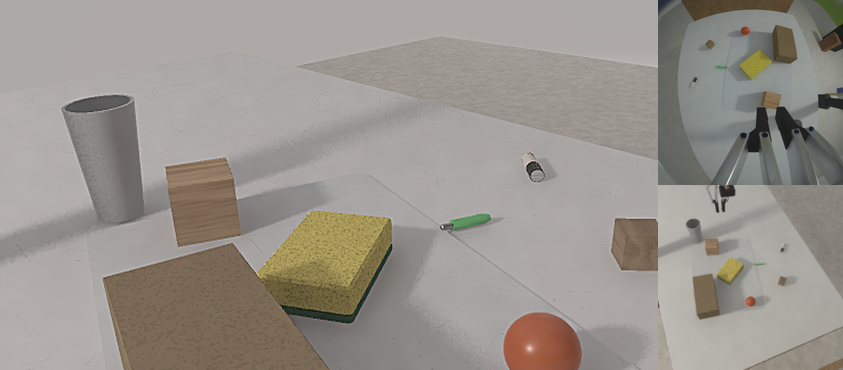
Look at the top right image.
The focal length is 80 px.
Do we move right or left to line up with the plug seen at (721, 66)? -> Left
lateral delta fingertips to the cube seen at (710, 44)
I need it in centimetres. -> 21 cm to the left
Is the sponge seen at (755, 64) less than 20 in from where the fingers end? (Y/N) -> Y
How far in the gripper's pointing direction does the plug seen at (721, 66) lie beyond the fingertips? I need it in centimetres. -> 25 cm
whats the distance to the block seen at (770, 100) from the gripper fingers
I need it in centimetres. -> 19 cm
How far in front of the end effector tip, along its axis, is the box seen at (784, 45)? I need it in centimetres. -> 25 cm
